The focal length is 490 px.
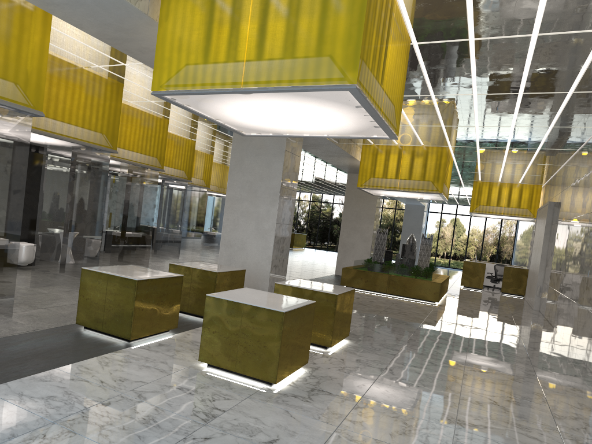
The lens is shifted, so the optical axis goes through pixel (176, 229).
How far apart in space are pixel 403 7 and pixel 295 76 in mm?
2815

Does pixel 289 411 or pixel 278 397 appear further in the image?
pixel 278 397

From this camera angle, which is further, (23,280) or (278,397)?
(23,280)

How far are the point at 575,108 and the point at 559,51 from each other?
14.1 feet

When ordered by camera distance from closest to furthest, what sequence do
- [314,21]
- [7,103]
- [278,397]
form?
[314,21]
[278,397]
[7,103]

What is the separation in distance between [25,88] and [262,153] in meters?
7.04

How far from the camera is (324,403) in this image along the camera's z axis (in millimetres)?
6766

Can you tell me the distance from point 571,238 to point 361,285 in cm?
702

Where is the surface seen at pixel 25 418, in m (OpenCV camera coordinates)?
(-1.62, 2.02, 5.28)

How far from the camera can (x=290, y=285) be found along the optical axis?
10030mm

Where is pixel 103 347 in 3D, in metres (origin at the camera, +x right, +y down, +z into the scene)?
(-1.20, 1.96, 8.17)

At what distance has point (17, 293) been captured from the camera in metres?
11.6

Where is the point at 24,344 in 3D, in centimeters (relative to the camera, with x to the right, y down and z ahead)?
(-241, 183, 782)

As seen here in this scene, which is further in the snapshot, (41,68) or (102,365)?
(41,68)

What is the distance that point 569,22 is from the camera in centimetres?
744

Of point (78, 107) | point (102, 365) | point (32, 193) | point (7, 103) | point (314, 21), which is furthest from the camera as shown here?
point (32, 193)

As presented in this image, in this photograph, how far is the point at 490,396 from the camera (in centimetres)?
799

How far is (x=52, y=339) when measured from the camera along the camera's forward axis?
8319 millimetres

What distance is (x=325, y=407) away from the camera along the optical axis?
6.64 meters

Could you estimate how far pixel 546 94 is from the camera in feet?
35.8

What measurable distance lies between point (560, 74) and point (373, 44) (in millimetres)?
5854

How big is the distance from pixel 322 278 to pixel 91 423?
19.6 metres

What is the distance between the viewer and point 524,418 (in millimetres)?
7128
